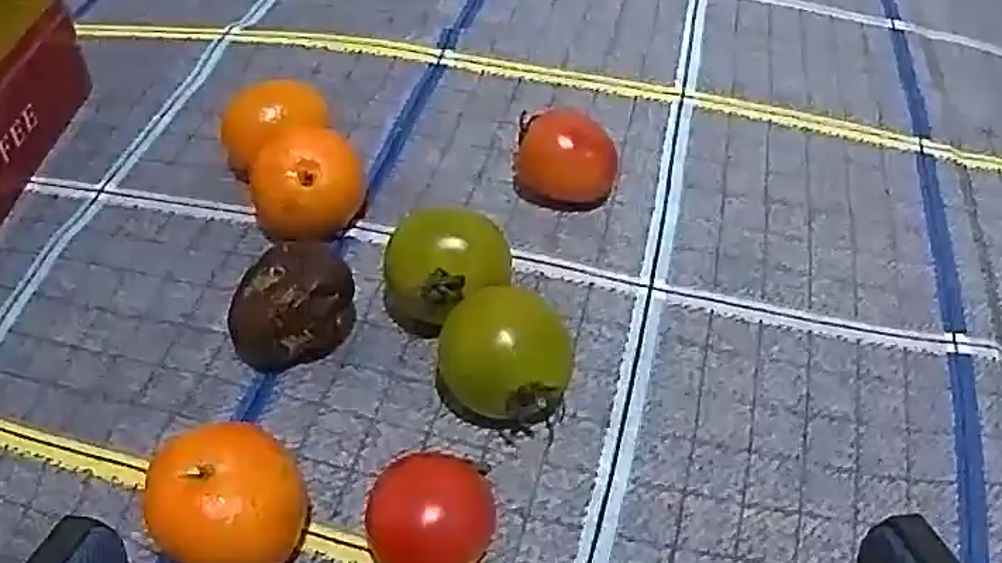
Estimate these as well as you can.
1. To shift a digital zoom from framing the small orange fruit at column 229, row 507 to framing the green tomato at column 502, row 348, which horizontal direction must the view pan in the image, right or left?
right
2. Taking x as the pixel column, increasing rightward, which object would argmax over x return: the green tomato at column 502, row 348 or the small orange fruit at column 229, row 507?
the green tomato
